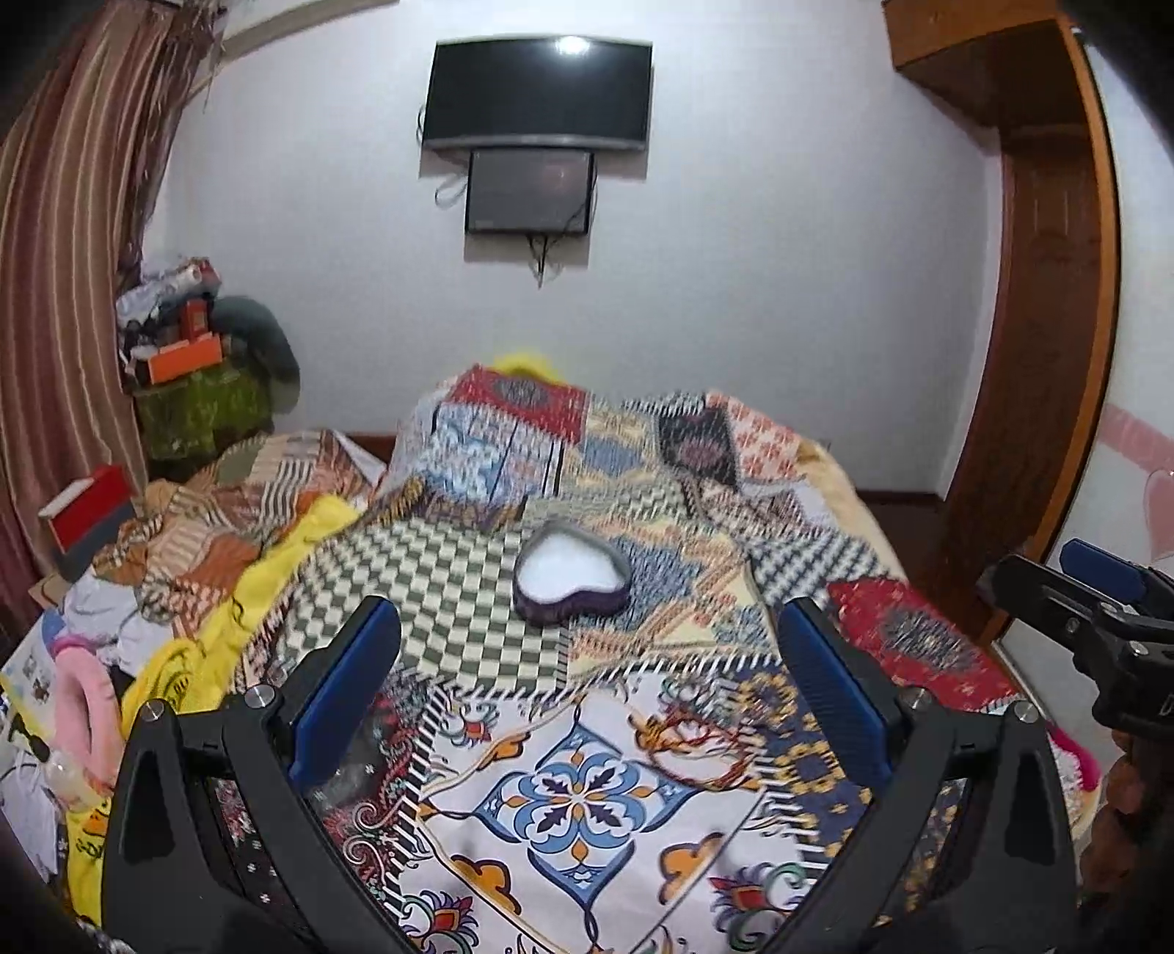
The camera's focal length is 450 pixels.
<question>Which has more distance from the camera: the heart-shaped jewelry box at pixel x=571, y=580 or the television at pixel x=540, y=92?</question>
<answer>the television</answer>
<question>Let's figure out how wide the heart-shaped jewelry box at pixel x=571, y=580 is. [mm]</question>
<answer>102 millimeters</answer>
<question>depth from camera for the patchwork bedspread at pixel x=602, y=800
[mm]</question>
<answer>179 millimeters</answer>
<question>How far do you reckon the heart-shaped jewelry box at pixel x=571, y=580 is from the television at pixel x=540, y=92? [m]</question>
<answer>1.49 meters</answer>
